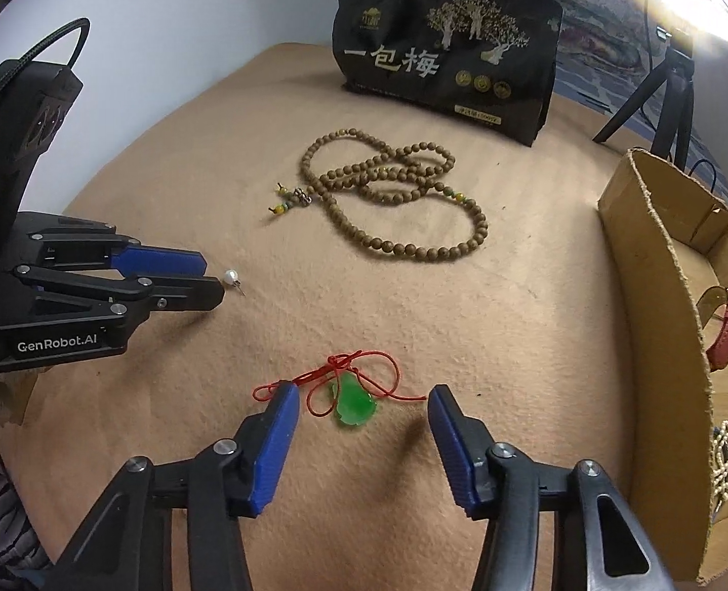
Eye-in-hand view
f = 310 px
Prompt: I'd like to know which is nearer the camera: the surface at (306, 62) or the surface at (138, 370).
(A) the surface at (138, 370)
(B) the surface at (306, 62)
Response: (A)

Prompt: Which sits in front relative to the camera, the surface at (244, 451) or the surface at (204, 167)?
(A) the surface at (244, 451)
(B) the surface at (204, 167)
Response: (A)

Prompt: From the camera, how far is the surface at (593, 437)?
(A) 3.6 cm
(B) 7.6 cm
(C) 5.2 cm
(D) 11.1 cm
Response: (D)

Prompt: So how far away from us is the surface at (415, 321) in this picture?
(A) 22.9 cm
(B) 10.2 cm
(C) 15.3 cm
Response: (C)

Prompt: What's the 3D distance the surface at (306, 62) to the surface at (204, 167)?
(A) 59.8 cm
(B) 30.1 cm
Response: (B)

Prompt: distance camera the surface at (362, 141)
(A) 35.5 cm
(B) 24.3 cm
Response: (B)

